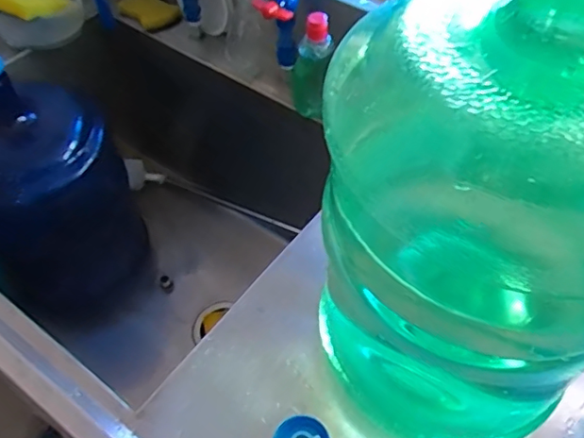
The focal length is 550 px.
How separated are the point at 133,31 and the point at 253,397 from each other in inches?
27.38

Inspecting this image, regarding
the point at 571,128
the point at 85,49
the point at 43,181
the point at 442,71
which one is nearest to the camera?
the point at 571,128

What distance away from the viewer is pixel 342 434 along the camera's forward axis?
556mm

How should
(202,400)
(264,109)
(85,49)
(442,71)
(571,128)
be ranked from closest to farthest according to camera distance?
(571,128) < (442,71) < (202,400) < (85,49) < (264,109)

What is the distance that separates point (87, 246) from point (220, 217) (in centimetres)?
43.7

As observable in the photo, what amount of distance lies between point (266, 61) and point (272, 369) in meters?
0.491

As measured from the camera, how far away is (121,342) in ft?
3.690

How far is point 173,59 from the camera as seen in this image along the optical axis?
105.5cm

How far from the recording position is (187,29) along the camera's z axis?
0.952 meters

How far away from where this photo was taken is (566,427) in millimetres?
545

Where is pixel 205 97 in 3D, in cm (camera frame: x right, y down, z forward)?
(-18.1, -25.5, 114.7)

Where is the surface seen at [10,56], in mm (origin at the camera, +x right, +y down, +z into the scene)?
(-446, -260, 886)

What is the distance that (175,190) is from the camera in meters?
1.257

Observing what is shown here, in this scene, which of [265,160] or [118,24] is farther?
[265,160]

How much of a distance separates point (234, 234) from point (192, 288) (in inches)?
11.09

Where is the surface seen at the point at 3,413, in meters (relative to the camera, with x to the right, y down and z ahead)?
(-0.659, 0.445, 1.313)

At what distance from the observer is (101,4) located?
897 millimetres

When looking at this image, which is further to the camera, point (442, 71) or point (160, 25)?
point (160, 25)

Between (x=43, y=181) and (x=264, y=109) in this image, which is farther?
(x=264, y=109)

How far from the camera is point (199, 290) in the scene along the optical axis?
1.163 metres

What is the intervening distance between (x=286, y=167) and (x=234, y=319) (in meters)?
0.746

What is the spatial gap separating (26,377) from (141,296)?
49.3 centimetres

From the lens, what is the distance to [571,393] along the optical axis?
1.870 feet
